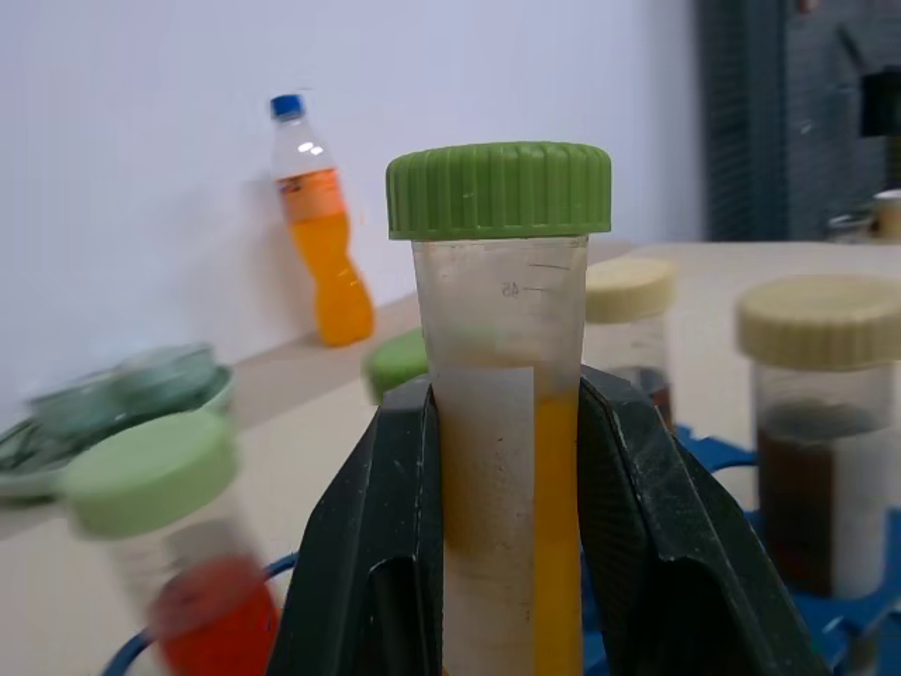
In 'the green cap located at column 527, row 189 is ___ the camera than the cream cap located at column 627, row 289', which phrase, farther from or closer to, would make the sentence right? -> closer to
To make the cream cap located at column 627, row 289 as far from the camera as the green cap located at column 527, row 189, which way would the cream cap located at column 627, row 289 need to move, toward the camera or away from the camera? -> toward the camera
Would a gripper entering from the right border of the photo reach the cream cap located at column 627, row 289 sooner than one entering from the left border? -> yes
